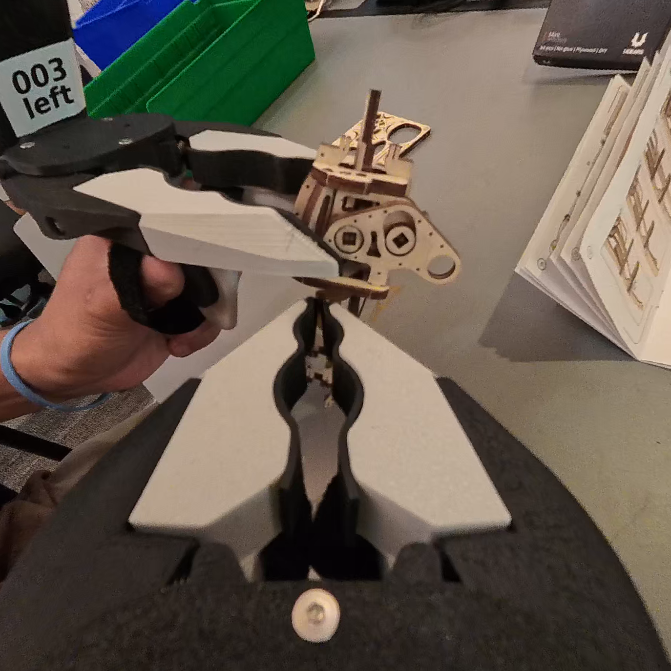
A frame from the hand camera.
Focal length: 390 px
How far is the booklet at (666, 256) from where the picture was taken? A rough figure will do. 25 centimeters
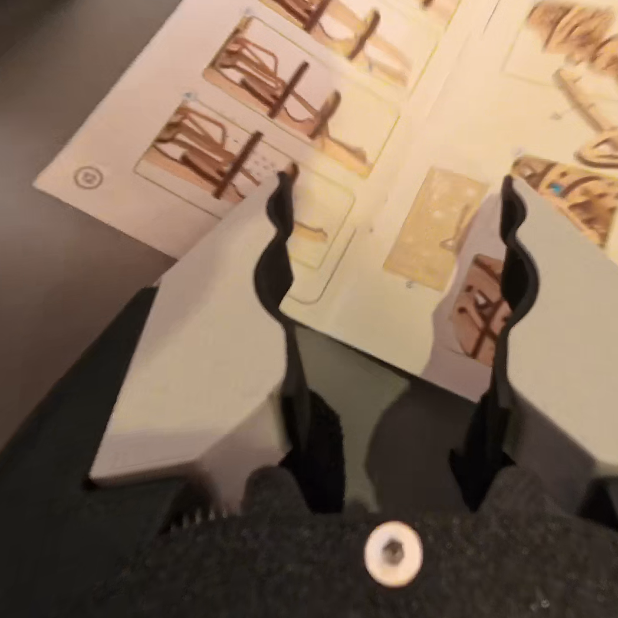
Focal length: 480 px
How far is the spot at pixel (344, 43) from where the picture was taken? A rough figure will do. 18 centimeters
